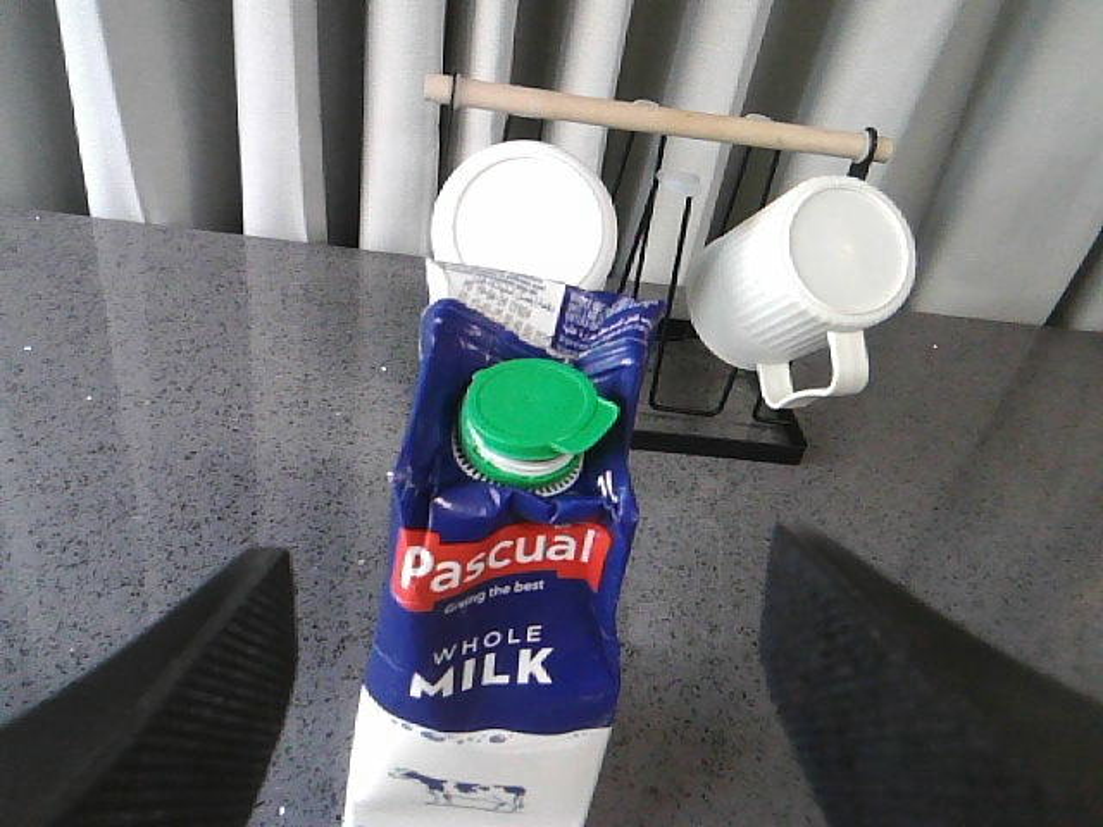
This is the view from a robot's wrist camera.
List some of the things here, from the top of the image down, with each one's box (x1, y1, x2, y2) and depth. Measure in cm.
white mug: [431, 141, 617, 289]; 38.1 cm
white mug: [688, 176, 915, 408]; 39.3 cm
blue milk carton: [345, 265, 662, 827]; 21.1 cm

